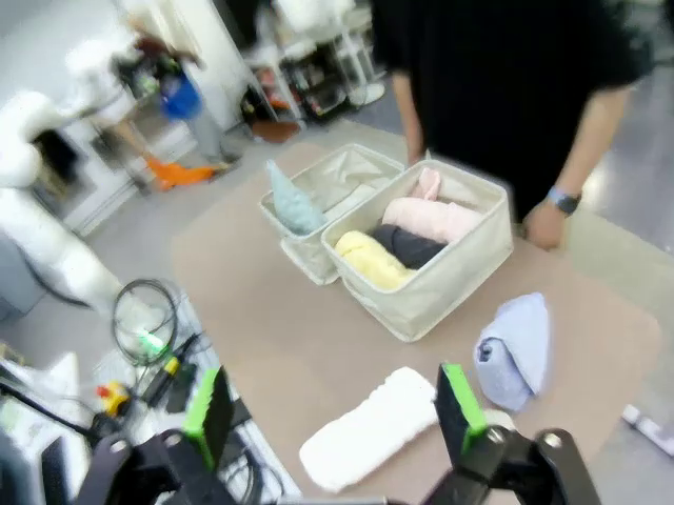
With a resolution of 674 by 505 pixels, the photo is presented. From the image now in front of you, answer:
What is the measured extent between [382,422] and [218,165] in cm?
330.1

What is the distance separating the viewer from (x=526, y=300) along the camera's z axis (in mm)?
548

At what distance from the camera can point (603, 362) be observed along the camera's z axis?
18.64 inches

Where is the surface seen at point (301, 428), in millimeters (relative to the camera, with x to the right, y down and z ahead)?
(-60, 280, 593)

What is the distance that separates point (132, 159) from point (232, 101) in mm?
1339

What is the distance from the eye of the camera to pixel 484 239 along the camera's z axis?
0.588m

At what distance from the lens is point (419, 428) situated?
19.33 inches

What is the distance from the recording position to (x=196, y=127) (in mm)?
2999

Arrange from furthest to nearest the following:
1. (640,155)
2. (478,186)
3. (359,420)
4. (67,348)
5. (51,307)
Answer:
(51,307) > (67,348) > (640,155) > (478,186) > (359,420)

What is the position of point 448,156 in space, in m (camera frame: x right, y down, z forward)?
(0.245, -0.233, 0.809)

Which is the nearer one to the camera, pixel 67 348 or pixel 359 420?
pixel 359 420

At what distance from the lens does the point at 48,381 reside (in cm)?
96.8

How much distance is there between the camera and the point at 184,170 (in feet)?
11.609

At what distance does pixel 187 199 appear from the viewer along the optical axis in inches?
131.28

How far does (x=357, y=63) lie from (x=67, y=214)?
3.562 m

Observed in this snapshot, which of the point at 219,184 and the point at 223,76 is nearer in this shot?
the point at 219,184

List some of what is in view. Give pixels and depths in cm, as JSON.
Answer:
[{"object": "white roll", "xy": [369, 429], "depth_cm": 49.1}]

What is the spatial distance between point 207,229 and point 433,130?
706 millimetres
